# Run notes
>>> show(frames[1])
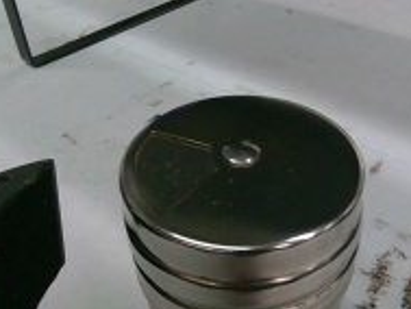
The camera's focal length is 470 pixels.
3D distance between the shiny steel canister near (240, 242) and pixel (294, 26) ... 27cm.
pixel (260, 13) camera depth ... 33cm.
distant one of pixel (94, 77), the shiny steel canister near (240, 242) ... Pixel (94, 77).
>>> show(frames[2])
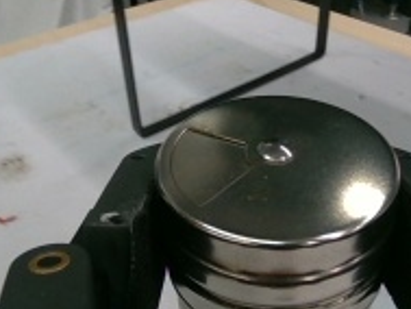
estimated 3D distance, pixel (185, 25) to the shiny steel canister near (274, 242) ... 47cm.
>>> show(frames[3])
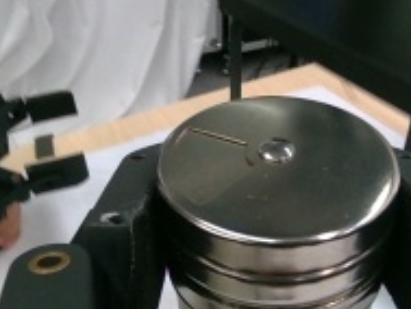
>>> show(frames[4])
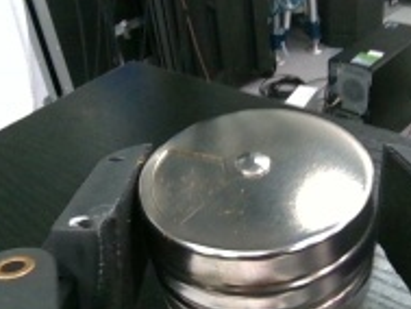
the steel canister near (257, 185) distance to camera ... 7cm.
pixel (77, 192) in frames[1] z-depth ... 19cm.
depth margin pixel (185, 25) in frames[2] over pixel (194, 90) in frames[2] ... 12cm.
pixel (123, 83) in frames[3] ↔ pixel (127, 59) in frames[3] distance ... 9cm.
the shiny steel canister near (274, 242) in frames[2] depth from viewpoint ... 7cm.
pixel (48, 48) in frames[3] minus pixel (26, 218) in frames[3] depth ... 126cm.
